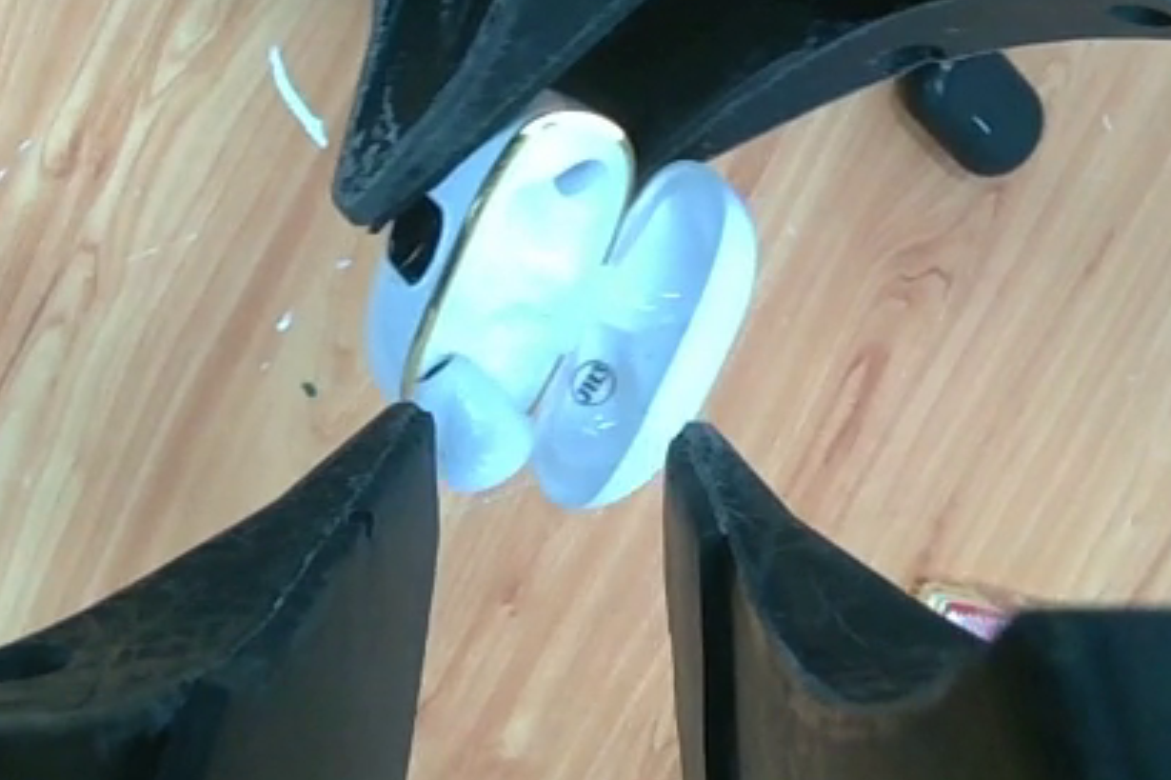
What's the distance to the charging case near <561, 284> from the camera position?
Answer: 17.4 cm.
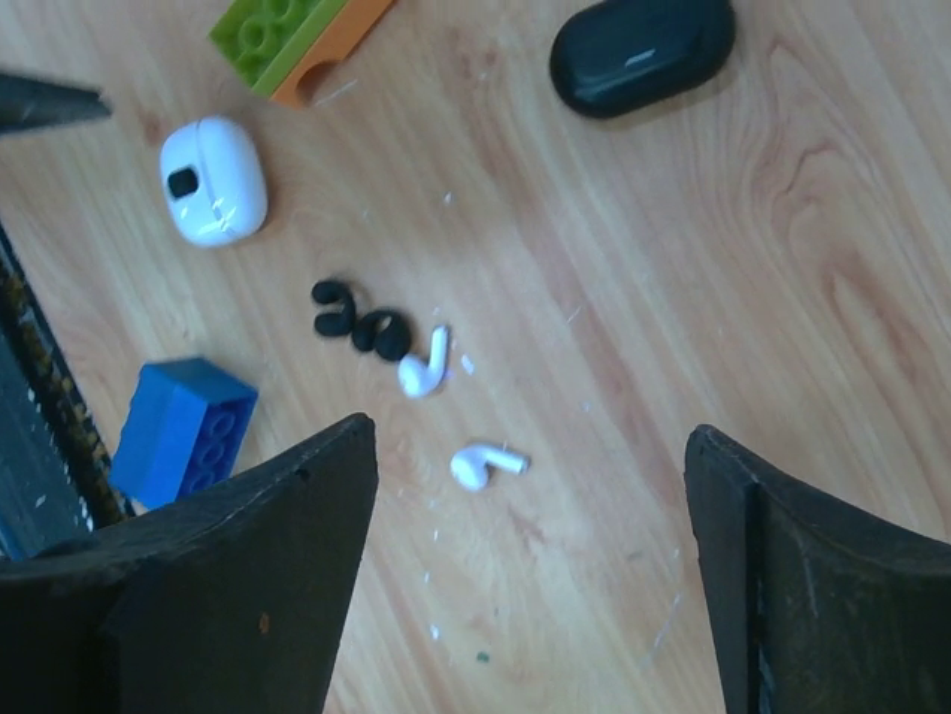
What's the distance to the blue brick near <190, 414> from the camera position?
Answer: 28.0 cm.
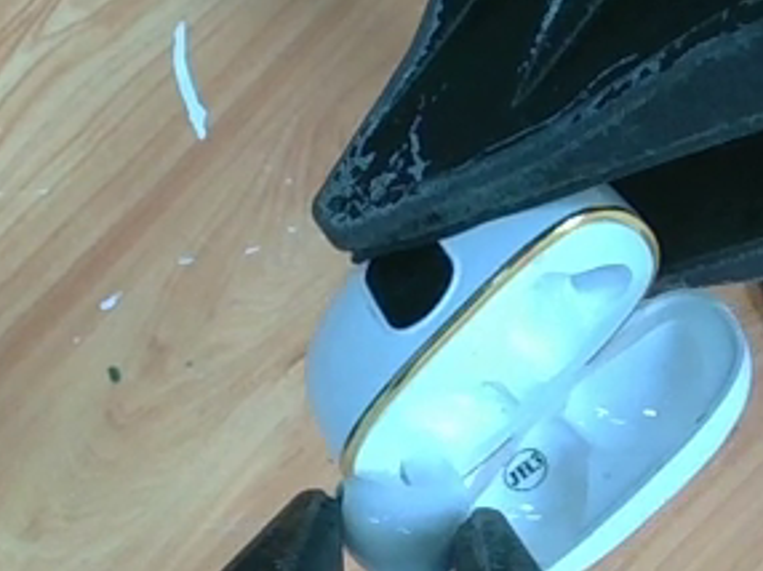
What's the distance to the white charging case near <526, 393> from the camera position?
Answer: 15.6 cm.
